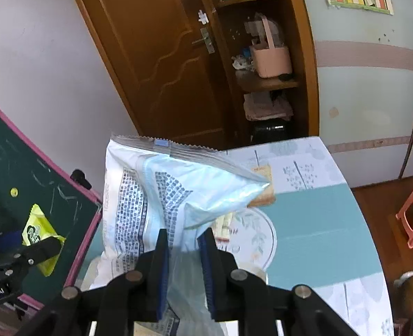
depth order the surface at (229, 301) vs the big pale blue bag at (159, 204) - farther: The big pale blue bag at (159, 204)
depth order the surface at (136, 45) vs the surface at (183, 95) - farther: The surface at (183, 95)
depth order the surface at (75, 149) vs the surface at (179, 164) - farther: The surface at (75, 149)
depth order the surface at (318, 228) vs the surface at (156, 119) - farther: The surface at (156, 119)
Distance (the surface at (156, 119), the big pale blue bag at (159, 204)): 169.7 cm
